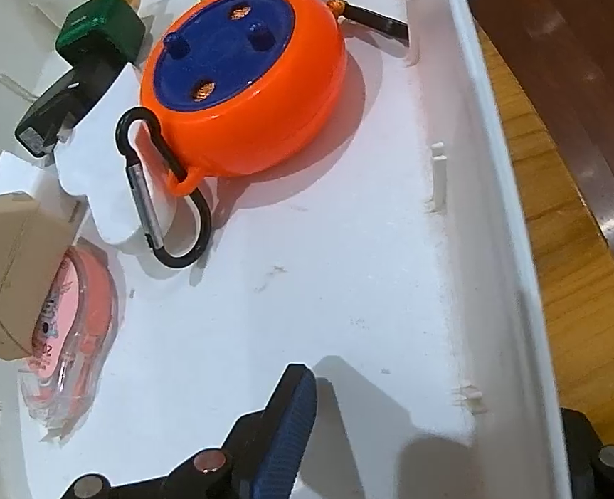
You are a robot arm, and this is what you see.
What's the camera depth reading for pixel (51, 401)? Roughly is fine.
=> approximately 151 mm
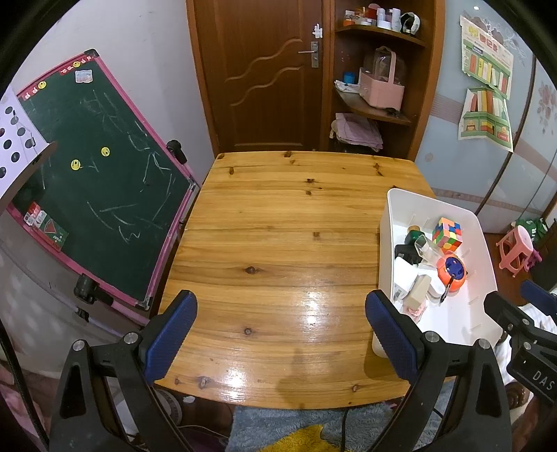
What's the camera depth reading for pixel (444, 144)? Roughly is fine.
=> approximately 767 mm
